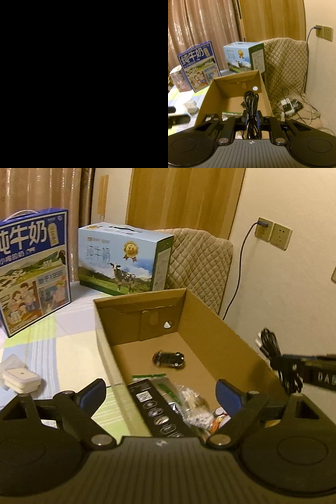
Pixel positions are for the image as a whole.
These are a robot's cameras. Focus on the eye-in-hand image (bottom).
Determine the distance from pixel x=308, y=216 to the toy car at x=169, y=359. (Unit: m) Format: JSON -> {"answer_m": 0.677}
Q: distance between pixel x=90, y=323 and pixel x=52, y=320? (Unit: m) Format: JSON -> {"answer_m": 0.109}
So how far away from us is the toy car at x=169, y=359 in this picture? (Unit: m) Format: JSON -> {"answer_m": 0.424}
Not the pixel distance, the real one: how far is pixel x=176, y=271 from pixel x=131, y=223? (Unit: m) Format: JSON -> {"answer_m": 0.253}
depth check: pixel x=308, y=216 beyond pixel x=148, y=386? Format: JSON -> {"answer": true}
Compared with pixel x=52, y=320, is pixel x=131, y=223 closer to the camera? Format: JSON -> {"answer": false}
